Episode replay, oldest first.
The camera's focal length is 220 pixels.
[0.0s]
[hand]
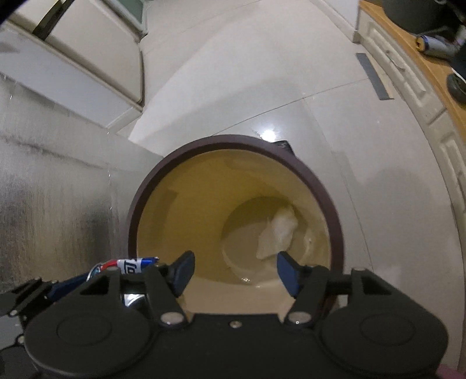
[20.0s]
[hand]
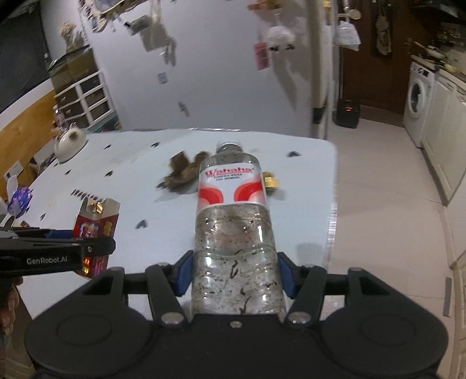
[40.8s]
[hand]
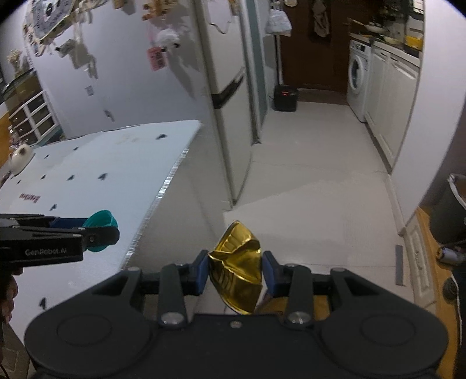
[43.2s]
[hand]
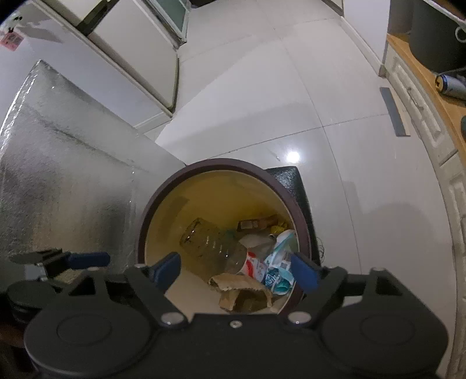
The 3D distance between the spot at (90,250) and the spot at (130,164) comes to 27.3 cm.
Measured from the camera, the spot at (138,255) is 29.4 cm away.
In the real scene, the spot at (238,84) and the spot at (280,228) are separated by 83.1 cm, point to point.
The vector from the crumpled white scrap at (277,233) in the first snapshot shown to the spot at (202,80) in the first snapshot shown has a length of 79.5 cm.
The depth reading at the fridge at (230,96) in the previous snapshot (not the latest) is 97.5 cm.
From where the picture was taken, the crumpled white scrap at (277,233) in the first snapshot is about 41.1 cm away.
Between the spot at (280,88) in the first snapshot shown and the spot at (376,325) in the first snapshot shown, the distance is 85.8 cm.
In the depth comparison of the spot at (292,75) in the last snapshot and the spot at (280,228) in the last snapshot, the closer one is the spot at (280,228) in the last snapshot.
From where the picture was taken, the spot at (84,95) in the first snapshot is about 67.2 cm away.
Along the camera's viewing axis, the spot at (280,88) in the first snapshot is 74.9 cm out.
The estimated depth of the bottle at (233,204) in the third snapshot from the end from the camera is 13.4 cm.
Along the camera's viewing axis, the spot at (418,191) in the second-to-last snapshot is 86.7 cm out.
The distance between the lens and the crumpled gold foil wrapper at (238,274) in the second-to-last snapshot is 12.3 cm.
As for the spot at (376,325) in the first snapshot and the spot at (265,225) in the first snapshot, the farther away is the spot at (265,225) in the first snapshot.
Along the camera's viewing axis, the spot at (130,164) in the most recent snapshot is 55.0 cm out.
